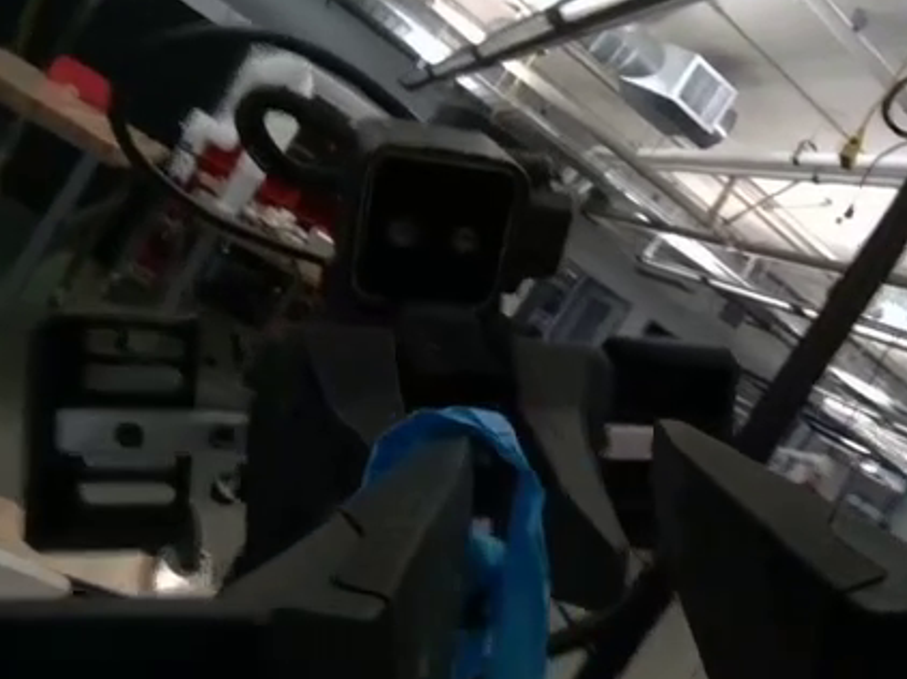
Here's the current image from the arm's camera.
range to the blue bag at (501, 649) from gripper tips = 3.0 cm.
